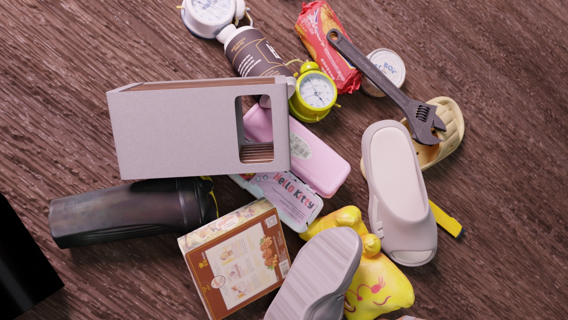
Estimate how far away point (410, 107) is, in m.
0.69
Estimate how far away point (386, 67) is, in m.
0.75
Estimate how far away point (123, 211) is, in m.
0.54
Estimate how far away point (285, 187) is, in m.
0.65
